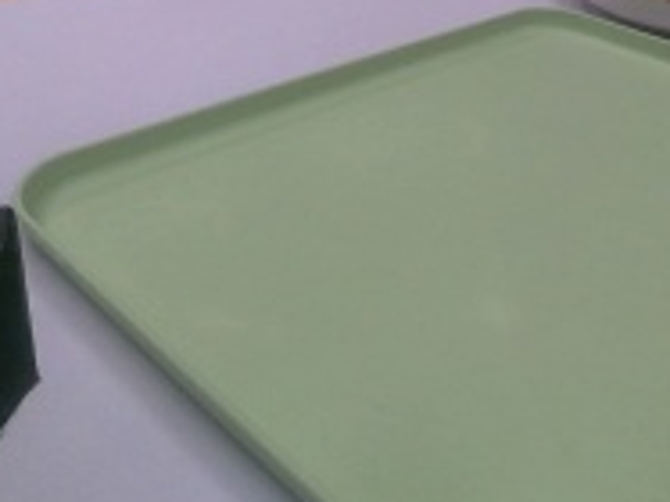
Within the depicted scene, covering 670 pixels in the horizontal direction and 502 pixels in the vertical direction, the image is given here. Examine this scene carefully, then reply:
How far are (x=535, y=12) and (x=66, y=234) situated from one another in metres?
0.338

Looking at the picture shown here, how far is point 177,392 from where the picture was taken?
22.5 centimetres

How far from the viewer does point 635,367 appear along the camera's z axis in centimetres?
24.5

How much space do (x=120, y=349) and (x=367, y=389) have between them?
75mm

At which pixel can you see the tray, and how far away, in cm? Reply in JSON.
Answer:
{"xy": [528, 224], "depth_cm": 30.4}

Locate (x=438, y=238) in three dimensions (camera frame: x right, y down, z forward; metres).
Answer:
(0.038, -0.005, 0.290)

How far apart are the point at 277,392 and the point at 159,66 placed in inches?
9.44

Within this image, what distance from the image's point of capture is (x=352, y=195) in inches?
12.19

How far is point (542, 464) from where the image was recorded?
8.36 inches

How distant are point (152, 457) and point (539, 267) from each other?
0.150 metres

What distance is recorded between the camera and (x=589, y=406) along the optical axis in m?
0.230

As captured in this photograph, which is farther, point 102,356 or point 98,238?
point 98,238

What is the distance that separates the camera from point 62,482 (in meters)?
0.198

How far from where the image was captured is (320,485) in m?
0.201

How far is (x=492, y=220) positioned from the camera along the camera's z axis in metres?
0.303

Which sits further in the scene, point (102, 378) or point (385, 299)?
point (385, 299)

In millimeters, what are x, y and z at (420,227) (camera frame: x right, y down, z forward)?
(32, -9, 295)

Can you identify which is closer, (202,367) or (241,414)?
(241,414)
